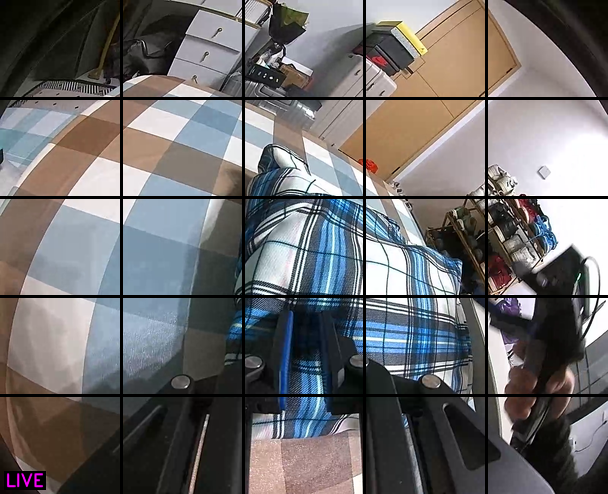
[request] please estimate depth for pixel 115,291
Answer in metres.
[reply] ~0.117 m
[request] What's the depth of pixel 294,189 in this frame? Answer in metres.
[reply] ~0.160 m
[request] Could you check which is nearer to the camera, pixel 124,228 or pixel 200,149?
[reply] pixel 124,228
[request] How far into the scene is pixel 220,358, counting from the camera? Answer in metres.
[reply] ~0.140 m
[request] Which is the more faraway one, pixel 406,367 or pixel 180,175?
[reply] pixel 180,175
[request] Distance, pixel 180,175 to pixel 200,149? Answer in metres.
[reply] ~0.054 m
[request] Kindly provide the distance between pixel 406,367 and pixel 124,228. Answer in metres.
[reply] ~0.229 m
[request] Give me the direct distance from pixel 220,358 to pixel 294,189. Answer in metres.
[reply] ~0.127 m
